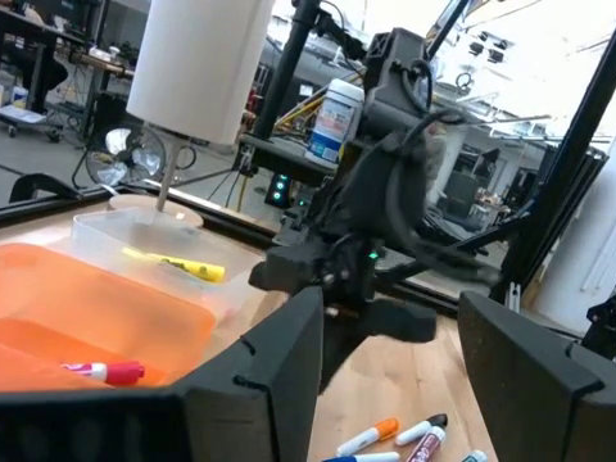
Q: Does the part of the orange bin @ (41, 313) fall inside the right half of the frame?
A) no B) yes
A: A
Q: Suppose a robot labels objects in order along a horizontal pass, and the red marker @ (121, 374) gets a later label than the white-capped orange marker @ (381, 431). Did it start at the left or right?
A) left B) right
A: B
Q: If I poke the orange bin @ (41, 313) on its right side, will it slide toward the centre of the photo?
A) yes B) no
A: B
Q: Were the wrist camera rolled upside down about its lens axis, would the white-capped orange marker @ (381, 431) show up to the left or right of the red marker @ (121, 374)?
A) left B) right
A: A
